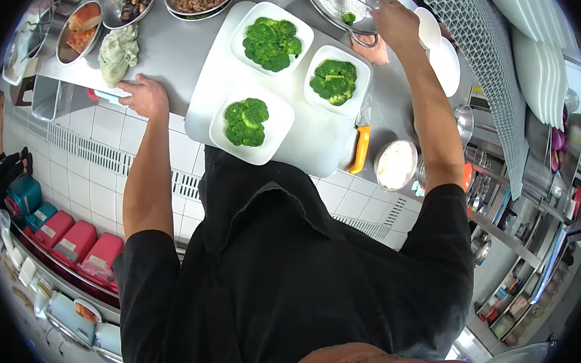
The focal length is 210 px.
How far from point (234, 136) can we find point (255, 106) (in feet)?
0.241

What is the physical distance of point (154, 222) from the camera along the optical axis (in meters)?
0.231

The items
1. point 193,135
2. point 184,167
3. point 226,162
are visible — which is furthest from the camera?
point 184,167

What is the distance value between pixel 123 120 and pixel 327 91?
1.360 m

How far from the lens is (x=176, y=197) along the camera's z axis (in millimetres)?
1330

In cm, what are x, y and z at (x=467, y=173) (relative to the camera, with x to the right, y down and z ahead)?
(70.4, -2.1, 58.4)

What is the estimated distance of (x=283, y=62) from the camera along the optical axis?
366mm

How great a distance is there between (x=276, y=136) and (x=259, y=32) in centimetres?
22.5

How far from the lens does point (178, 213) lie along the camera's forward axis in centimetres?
138.2

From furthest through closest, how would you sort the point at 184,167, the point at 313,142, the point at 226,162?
the point at 184,167, the point at 313,142, the point at 226,162

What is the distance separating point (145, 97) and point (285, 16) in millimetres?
345

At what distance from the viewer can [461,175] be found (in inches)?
9.43

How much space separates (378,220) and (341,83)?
197.5 cm

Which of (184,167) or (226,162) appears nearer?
(226,162)

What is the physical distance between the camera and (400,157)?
547 mm

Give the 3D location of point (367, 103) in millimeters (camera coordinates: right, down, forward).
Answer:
(214, -215, 509)

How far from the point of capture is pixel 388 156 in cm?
53.7

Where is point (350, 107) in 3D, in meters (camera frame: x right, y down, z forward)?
(0.139, -0.172, 0.440)

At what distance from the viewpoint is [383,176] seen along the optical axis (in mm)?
562

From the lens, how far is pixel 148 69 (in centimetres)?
34.4

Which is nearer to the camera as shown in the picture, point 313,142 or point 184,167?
point 313,142

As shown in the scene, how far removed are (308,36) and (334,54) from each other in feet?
0.240
